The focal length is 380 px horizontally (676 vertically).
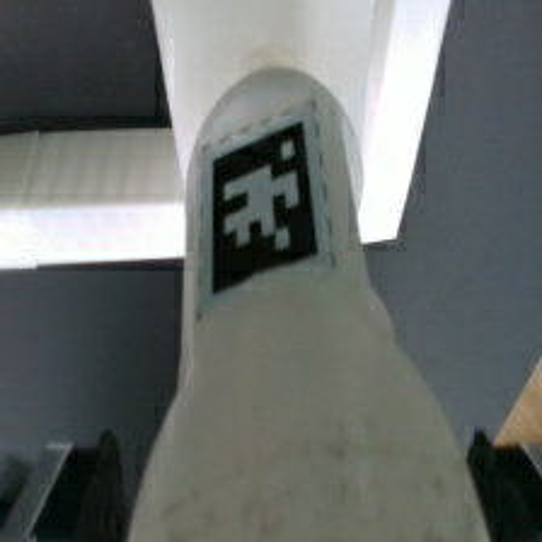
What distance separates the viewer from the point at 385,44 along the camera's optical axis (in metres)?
0.15

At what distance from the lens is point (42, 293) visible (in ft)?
0.76

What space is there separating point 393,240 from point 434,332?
0.229ft

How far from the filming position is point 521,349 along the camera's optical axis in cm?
29.4

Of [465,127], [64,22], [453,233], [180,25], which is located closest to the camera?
[180,25]

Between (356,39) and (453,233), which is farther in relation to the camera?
(453,233)

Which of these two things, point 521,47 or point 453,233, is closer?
point 521,47

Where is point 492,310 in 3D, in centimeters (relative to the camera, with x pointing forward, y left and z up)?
(27.0, -15.3, -1.7)

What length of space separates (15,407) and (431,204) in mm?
299

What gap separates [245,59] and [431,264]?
6.99 inches

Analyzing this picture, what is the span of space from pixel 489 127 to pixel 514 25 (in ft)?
0.11

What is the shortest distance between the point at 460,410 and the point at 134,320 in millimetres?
266

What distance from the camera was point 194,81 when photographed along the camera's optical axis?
110 mm

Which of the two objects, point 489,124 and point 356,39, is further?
point 489,124

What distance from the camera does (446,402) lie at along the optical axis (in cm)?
32.0

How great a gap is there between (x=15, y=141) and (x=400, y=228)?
0.670 feet

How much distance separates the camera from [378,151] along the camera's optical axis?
0.543 ft

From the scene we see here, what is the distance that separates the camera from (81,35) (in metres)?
0.17

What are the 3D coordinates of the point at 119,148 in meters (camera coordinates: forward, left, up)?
(0.182, 0.073, 0.031)

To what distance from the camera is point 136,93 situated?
0.18 metres

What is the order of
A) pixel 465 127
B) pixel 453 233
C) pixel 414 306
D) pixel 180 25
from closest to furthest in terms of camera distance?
pixel 180 25
pixel 465 127
pixel 453 233
pixel 414 306

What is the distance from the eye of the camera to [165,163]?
17.9 centimetres

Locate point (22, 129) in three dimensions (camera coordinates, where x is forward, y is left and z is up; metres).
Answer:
(0.183, 0.120, 0.037)
